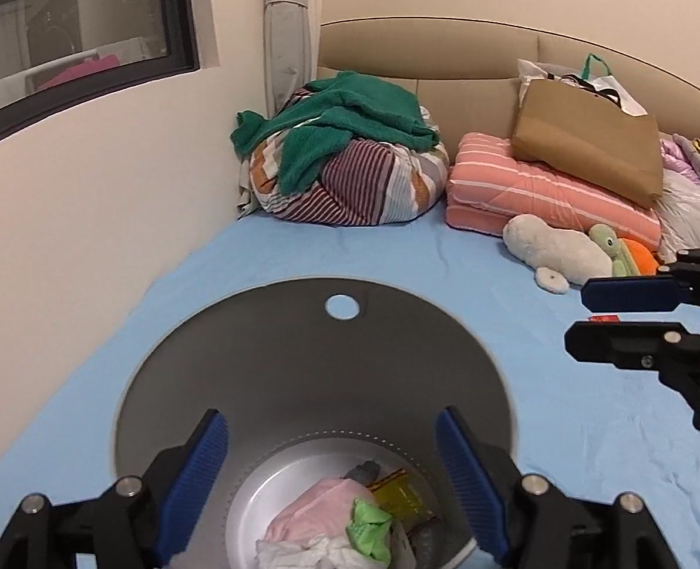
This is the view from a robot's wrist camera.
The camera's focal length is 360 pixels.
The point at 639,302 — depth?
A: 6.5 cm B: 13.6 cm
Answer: B
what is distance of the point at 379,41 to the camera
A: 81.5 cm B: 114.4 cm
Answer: B
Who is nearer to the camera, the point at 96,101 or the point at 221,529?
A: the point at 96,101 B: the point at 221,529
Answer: B
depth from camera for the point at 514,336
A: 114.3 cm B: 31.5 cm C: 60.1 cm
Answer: C
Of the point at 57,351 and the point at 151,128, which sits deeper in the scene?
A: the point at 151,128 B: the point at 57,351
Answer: A
